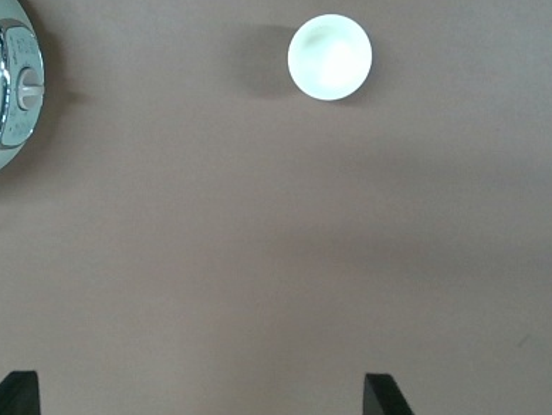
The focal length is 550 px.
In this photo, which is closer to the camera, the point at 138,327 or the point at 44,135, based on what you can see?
the point at 44,135

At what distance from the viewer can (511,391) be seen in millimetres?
697

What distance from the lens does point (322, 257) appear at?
2.118ft

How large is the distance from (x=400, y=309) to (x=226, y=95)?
0.322 metres

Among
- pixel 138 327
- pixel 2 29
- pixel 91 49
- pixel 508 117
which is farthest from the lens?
pixel 138 327

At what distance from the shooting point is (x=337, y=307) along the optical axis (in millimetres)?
662

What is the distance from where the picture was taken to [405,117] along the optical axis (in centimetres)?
61.0

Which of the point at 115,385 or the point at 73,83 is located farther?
the point at 115,385

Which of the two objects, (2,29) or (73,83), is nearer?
(2,29)

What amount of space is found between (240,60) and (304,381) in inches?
15.37

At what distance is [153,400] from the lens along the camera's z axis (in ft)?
2.238

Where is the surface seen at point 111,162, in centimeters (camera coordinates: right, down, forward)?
(-18.6, -5.0, 60.8)

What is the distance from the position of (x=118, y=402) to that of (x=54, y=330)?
12.2 centimetres

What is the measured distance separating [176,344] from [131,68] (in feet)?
1.079

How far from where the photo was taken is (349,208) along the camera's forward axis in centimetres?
63.3

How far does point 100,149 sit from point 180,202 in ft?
0.355

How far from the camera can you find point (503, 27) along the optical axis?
0.591 meters

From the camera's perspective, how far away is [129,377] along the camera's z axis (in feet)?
2.209

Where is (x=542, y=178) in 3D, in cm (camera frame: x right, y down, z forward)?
(29.7, -3.3, 63.3)

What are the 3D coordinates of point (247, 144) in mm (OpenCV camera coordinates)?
(-32, -70, 610)

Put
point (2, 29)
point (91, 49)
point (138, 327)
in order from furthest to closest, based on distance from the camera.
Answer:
point (138, 327)
point (91, 49)
point (2, 29)

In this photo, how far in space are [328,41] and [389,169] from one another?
6.73 inches

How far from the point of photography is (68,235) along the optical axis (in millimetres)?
626
